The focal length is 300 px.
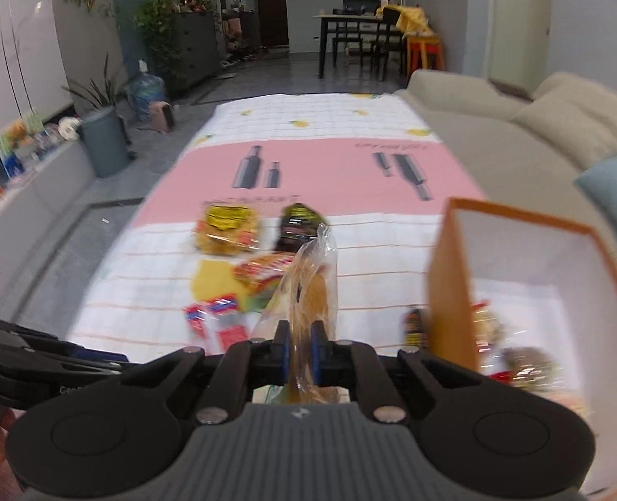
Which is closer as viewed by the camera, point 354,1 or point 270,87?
point 270,87

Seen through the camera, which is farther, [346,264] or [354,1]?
[354,1]

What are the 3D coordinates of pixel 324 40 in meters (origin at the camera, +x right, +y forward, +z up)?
(0.189, 2.712, 2.289)

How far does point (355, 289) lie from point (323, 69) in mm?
3258

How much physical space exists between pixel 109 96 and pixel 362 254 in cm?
211.9

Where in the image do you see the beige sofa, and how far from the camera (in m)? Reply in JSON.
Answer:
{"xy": [509, 117], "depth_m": 0.822}

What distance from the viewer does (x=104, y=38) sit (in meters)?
1.524

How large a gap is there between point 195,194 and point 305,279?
0.423 m

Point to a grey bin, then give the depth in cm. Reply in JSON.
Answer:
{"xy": [104, 141], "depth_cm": 136.6}

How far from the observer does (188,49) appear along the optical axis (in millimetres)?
2425

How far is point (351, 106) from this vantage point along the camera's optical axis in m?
0.831

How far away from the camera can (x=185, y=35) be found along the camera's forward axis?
2302 millimetres

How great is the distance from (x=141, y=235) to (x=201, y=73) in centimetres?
327.1

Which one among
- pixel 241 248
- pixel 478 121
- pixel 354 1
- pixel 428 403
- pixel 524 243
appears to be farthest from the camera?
pixel 354 1

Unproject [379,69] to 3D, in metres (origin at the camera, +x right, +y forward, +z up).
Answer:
(0.837, 3.041, 2.132)

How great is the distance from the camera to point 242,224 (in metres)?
0.392

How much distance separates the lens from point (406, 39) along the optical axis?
2.202m

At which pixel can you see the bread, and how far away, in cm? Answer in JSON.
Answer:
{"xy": [313, 291], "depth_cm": 14.5}

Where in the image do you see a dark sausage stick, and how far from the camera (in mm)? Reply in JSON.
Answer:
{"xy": [414, 327], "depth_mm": 277}

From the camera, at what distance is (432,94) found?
0.895 m

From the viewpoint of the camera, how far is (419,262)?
36.6 cm
